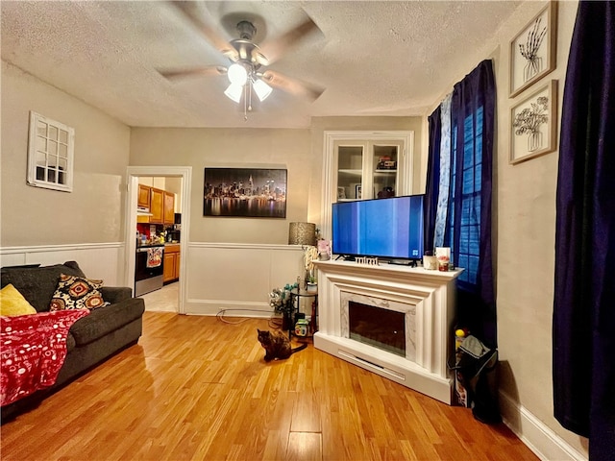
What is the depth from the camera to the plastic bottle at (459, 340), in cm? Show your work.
Edges: (457, 328), (457, 350)
Physical size across the view ≈ 15.0 cm
Size in pixels = 350 − 328 = 22 px
Focal length ≈ 260 px
Distance from the camera = focal length × physical size ÷ size in pixels = 260 × 15.0 ÷ 22 = 177.3 cm
